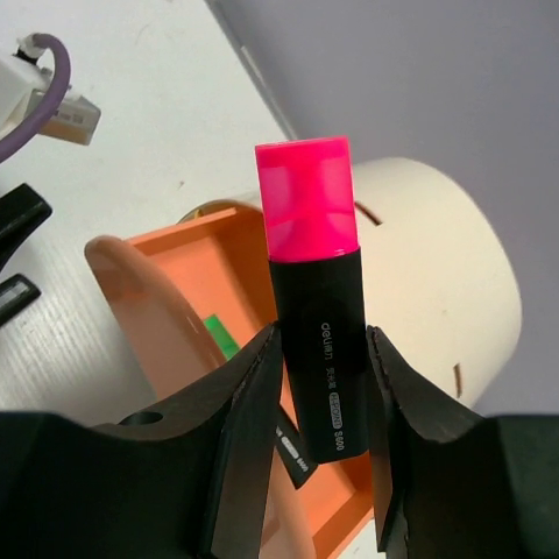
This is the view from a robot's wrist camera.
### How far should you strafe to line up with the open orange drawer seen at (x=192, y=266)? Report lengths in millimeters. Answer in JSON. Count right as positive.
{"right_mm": -81}

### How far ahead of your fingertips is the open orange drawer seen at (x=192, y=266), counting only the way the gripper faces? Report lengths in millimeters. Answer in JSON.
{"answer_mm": 92}

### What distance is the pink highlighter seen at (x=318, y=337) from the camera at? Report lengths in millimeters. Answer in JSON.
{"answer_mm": 137}

